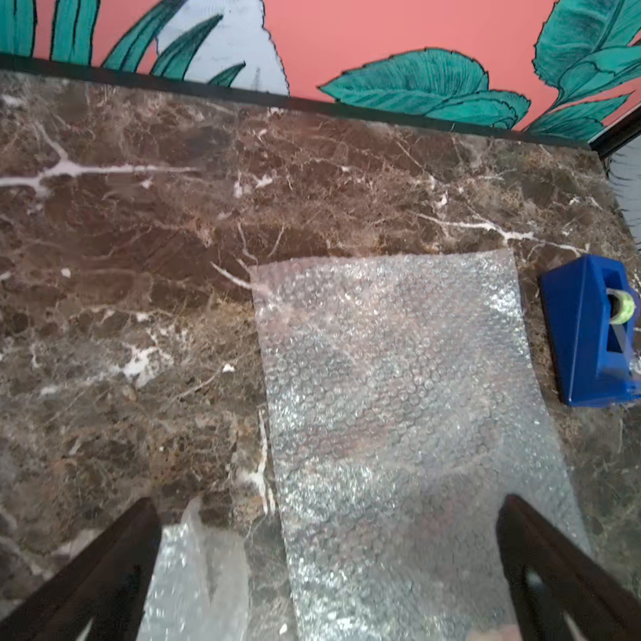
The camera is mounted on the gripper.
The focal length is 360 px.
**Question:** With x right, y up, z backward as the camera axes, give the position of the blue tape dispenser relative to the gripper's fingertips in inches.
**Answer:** [11.2, 1.1, -11.4]

